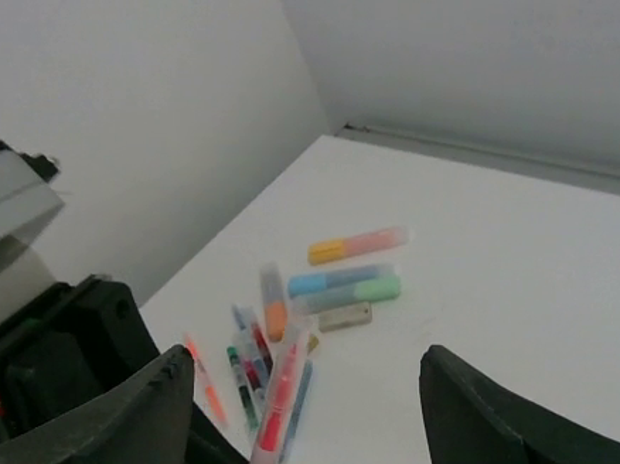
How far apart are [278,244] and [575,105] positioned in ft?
1.227

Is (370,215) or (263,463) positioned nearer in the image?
(263,463)

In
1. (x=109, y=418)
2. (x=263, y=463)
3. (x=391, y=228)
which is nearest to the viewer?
(x=109, y=418)

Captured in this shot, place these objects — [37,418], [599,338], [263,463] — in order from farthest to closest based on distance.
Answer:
[599,338] → [263,463] → [37,418]

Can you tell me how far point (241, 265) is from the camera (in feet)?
2.275

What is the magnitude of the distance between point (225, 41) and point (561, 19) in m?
0.437

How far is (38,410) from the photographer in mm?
173

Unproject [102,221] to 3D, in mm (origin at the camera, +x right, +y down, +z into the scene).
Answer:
(-275, -13, 742)

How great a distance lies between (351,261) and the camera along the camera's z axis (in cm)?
62.3

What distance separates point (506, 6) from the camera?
23.59 inches

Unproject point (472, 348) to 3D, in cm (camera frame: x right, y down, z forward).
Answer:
(14.4, 10.4, 48.7)

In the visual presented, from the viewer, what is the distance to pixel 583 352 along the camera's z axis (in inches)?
17.53

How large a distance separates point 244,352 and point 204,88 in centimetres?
39.8

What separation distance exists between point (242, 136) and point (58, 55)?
28.0 centimetres

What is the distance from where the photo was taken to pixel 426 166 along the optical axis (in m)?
0.705

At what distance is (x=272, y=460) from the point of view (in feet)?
0.650

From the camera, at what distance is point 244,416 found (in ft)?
1.718

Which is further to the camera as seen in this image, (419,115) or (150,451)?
(419,115)

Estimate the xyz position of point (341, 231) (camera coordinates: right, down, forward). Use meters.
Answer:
(0.038, 0.000, 0.669)

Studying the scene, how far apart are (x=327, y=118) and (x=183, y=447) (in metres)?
0.860

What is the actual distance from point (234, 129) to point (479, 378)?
30.07 inches

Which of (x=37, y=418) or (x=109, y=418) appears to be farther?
(x=37, y=418)

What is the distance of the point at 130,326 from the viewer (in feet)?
0.710
